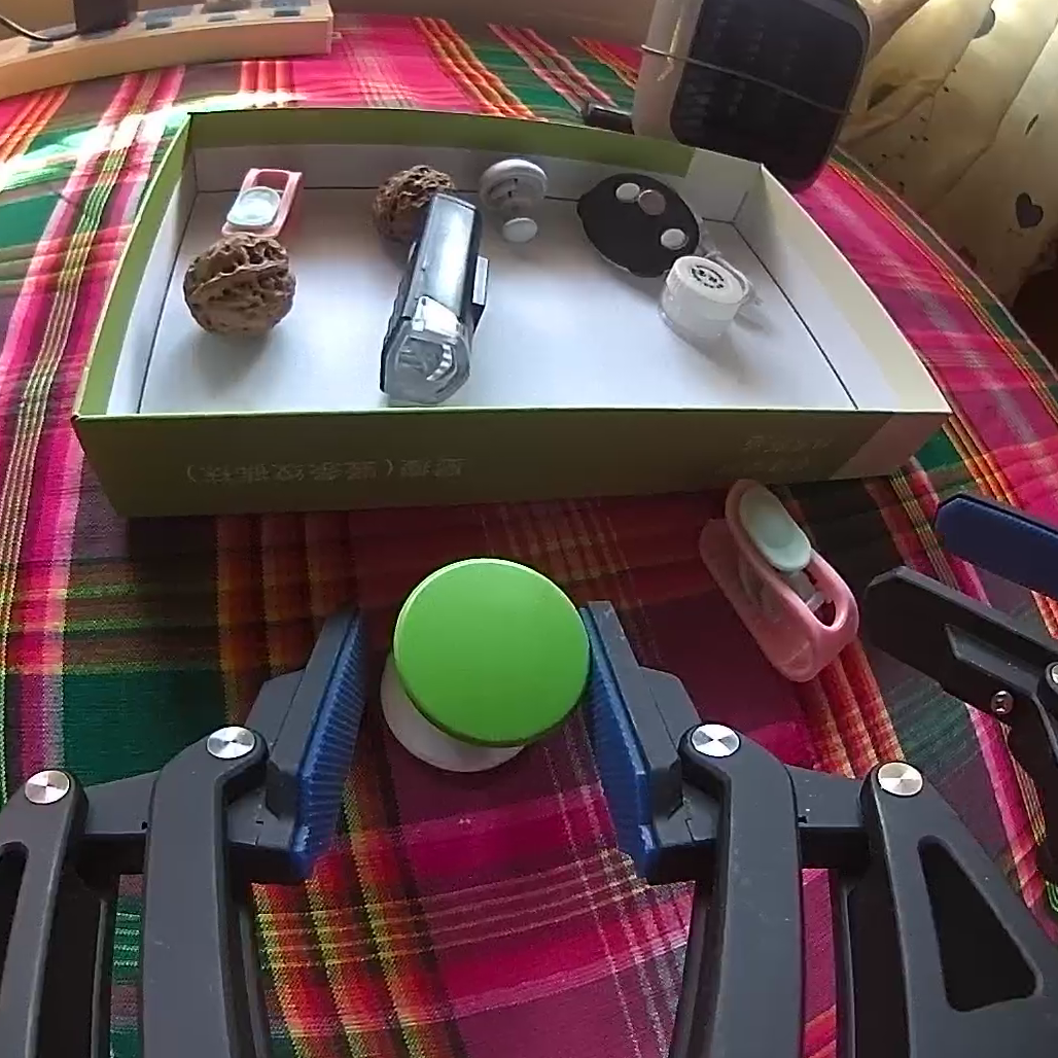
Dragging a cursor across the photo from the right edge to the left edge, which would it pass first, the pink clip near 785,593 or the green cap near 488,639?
The pink clip.
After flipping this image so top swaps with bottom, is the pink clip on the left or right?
Right.
